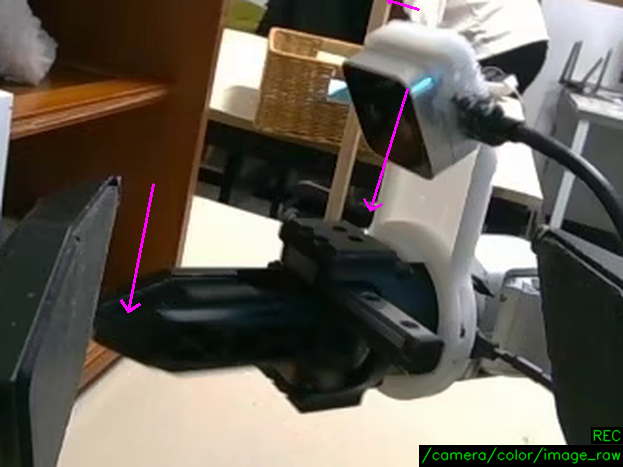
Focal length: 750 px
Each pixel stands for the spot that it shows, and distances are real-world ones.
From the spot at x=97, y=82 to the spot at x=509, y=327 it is 26.2cm.
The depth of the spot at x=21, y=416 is 7.3cm.
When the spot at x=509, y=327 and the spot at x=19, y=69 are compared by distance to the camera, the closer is the spot at x=509, y=327.
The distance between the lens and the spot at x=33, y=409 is 7.4cm.
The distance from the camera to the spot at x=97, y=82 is 41.4cm.
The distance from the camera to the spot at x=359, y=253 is 25.4cm.
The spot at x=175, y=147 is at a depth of 47.7cm.
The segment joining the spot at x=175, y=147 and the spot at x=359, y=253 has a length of 25.3cm.
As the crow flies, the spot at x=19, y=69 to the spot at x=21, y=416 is 33.7cm.
